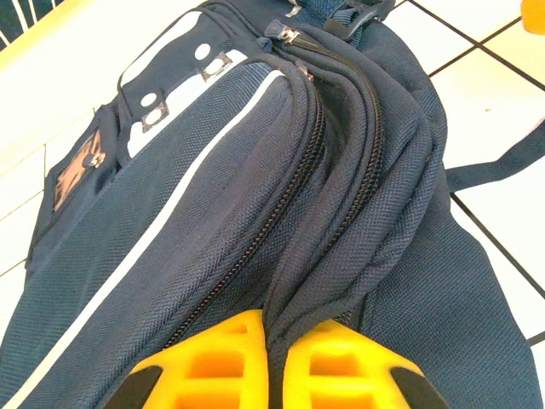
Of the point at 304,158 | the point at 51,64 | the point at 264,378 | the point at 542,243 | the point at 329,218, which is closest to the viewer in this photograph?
the point at 264,378

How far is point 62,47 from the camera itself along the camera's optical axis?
46.5 cm

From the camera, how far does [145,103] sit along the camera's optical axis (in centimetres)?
30.8

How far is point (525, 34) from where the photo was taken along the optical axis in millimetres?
268

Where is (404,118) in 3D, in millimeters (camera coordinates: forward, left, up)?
(99, -39, 26)

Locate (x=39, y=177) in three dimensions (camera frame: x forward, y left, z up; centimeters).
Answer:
(48.5, 33.7, 4.2)

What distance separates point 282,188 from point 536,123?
0.229m

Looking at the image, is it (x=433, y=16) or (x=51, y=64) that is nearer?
(x=433, y=16)

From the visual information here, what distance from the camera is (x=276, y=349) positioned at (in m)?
0.075

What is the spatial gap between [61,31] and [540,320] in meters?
0.592

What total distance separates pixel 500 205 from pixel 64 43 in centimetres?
54.9

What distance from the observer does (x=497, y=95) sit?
10.07 inches

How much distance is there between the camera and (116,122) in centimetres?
33.5

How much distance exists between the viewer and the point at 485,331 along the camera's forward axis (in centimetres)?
11.6

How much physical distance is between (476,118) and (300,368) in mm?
262

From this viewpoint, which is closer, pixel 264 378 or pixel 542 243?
pixel 264 378

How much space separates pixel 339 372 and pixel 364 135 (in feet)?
0.206

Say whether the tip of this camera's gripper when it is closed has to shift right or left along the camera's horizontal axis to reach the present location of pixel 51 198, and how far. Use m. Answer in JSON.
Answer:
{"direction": "left", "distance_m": 0.229}

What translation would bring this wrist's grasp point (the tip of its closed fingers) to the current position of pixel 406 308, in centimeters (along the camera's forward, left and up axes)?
(2.6, -4.7, -0.2)

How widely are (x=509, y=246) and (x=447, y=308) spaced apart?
0.125m

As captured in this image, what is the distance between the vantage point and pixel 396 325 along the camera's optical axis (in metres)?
0.118

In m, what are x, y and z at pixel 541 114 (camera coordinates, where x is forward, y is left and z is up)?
(0.237, -0.192, 0.065)

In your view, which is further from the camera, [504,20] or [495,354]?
[504,20]

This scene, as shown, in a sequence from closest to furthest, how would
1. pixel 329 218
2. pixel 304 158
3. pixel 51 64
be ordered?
1. pixel 329 218
2. pixel 304 158
3. pixel 51 64

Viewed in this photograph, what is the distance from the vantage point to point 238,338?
7.5 cm

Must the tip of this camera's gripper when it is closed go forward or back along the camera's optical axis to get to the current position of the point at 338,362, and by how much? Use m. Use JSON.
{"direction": "back", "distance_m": 0.021}

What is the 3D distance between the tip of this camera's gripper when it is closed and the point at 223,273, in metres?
0.023
